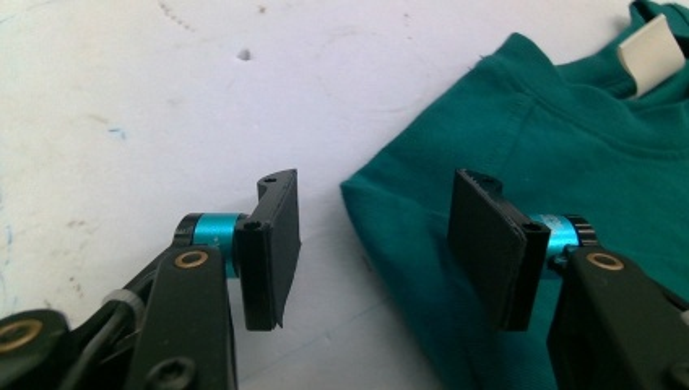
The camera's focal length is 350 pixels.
I need the actual distance from the white neck label @ (650, 49) to the spot at (31, 125), not the on-screen one.
a: 16.9 cm
b: 11.9 cm
c: 33.9 cm
d: 23.9 cm
d
Of the spot at (348, 306) and the white neck label @ (650, 49), which lies nearer to the camera?
a: the spot at (348, 306)
b: the white neck label @ (650, 49)
a
Which has the lower depth value, the spot at (268, 96) or the spot at (532, 346)?
a: the spot at (532, 346)
b: the spot at (268, 96)
a
Need depth of the spot at (31, 125) from the camera.
a: 50.6 cm
b: 24.4 cm
c: 104.8 cm
d: 11.8 cm
d
Distance from camera: which is greater, the spot at (631, 194) or the spot at (512, 267)?
a: the spot at (631, 194)
b: the spot at (512, 267)
a
Tell me the distance from the camera to the spot at (350, 117).
a: 5.6 cm
b: 13.7 cm
c: 8.7 cm
b
I need the actual distance from the spot at (268, 96) to the spot at (532, 346), not the on-screen one.
a: 24.9 cm
b: 52.4 cm
c: 11.8 cm
c
Estimate, in the real 3D scene, the distance from the spot at (350, 117) to the spot at (512, 267).
a: 17.0 cm
b: 8.6 cm
b
